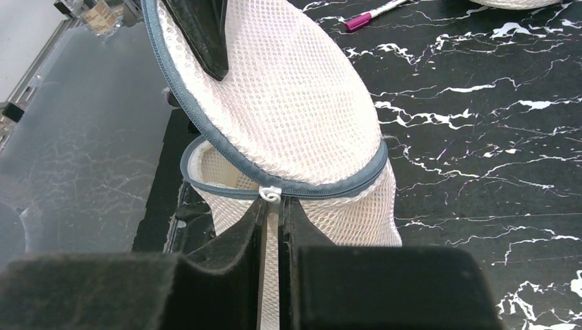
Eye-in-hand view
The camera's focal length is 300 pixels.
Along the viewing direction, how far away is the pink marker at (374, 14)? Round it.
46 cm

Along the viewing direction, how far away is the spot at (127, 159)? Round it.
45 cm

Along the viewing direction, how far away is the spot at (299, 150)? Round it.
15 cm

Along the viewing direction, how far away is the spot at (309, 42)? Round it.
17 cm

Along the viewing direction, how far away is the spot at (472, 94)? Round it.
35 cm

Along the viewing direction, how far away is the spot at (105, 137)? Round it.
49 cm

